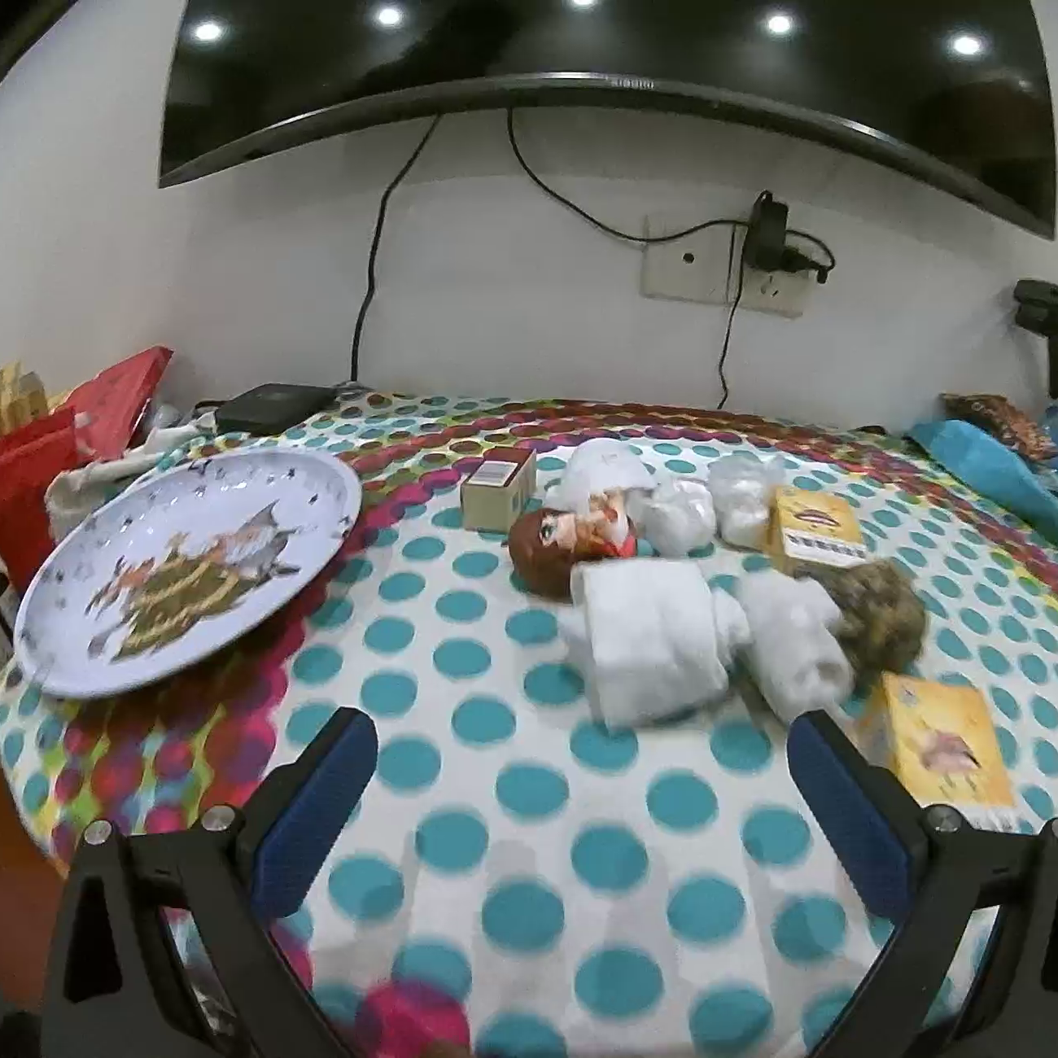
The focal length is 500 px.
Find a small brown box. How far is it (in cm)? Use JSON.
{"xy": [496, 489], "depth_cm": 27.5}
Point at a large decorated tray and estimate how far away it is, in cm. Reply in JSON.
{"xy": [183, 570], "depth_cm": 24.0}
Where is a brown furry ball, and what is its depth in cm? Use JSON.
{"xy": [883, 619], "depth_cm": 17.5}
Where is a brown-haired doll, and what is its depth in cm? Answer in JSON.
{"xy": [566, 542], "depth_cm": 22.2}
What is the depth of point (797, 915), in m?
0.117
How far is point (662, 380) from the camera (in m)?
0.496
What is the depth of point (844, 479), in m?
0.383
